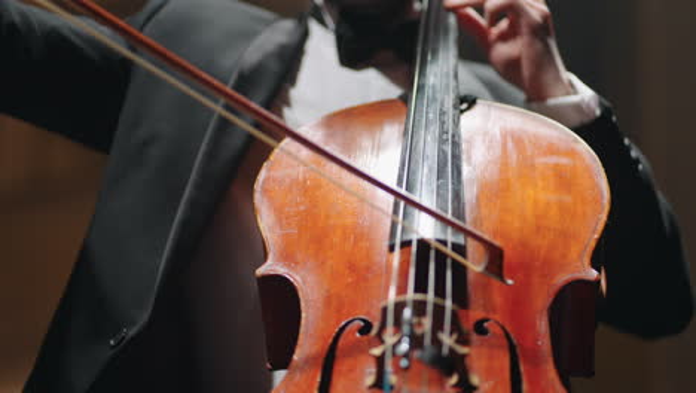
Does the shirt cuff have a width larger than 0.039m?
yes

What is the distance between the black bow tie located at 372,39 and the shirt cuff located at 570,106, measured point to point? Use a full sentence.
The black bow tie located at 372,39 and the shirt cuff located at 570,106 sit about 0.28m from each other.

